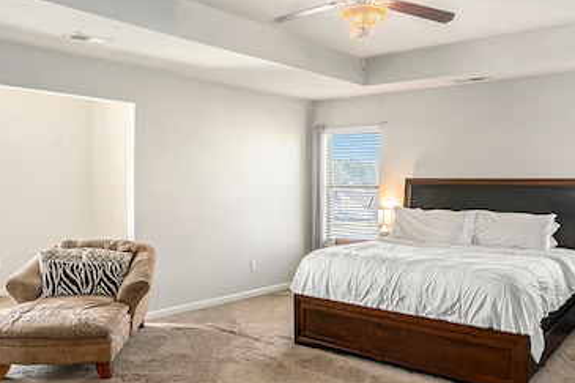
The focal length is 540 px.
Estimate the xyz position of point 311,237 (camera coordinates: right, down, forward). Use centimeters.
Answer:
(34, 62, 740)

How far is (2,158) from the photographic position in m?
6.70

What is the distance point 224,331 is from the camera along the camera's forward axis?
503 centimetres

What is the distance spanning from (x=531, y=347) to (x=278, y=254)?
4.01 meters

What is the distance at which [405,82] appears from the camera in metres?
5.91

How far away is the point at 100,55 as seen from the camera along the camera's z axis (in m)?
5.03

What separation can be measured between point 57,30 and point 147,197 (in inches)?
73.4

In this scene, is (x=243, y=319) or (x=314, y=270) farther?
(x=243, y=319)

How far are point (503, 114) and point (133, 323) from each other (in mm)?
4183

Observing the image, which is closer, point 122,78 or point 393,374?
point 393,374

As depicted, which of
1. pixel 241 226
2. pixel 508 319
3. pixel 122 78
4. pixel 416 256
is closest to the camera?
pixel 508 319

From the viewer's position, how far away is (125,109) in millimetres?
6679

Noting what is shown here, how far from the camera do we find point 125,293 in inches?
171

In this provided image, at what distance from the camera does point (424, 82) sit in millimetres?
5847

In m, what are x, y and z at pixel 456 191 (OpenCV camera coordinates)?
(1.87, 0.00, 5.90)

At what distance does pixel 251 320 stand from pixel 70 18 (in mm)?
3151

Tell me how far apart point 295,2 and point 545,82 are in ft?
9.23

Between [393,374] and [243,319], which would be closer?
[393,374]

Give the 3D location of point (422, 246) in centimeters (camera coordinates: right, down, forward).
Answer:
(129, 52, 507)

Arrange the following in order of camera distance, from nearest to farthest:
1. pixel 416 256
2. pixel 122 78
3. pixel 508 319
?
pixel 508 319 → pixel 416 256 → pixel 122 78

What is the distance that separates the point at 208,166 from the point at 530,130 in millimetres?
3450

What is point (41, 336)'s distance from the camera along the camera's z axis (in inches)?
149

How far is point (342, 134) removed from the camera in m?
7.18
